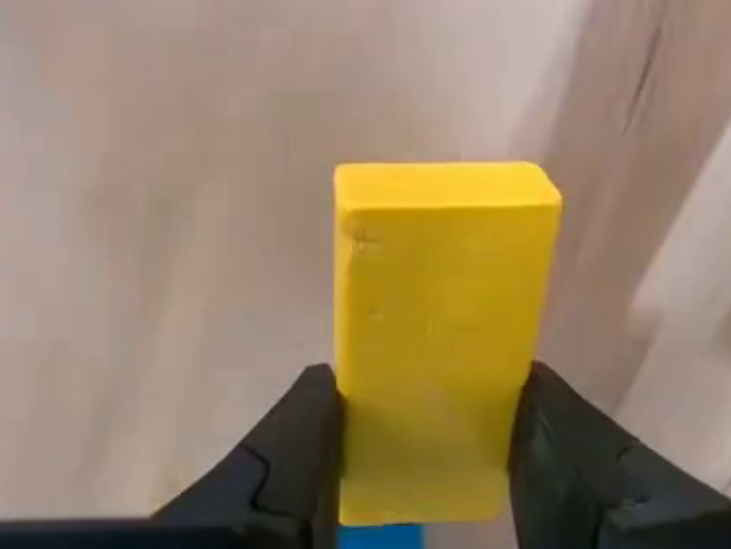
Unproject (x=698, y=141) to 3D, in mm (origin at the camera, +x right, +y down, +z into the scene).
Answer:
(77, -31, 146)

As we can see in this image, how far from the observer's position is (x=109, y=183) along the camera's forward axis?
14.5cm

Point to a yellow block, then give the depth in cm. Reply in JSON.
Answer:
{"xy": [444, 324], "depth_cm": 8.4}

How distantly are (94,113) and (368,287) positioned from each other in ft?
0.307

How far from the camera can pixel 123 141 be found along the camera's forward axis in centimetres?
14.2

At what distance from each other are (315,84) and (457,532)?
0.400ft

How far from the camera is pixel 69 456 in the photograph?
0.164 meters

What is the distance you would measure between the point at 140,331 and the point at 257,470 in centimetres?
9.7

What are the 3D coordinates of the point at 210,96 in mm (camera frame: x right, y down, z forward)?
(-34, -40, 140)

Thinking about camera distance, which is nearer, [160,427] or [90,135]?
[90,135]

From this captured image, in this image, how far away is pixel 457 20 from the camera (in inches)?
5.41

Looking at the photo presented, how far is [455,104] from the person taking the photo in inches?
5.60

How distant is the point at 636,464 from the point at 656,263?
95 mm

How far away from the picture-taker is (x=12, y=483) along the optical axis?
6.52 inches

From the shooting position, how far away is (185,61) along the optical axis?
138mm

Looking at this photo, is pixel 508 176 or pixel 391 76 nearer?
pixel 508 176

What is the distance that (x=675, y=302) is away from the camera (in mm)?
156

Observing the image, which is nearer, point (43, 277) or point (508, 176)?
point (508, 176)
